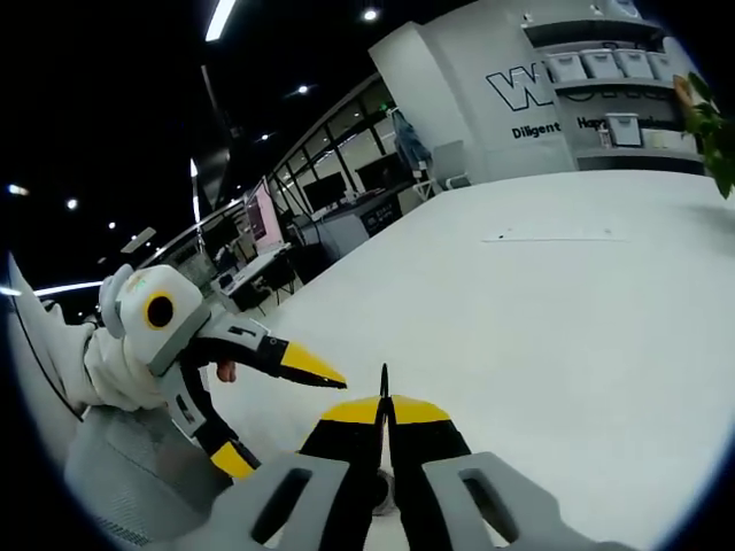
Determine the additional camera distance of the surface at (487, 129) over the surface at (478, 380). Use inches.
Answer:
approx. 65.7 in
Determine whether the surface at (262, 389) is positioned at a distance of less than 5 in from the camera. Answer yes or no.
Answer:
no
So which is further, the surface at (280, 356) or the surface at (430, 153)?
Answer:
the surface at (430, 153)
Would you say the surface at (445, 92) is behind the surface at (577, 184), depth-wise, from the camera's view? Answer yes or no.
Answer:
yes
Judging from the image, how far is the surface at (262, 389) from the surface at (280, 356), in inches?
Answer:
approx. 9.2 in
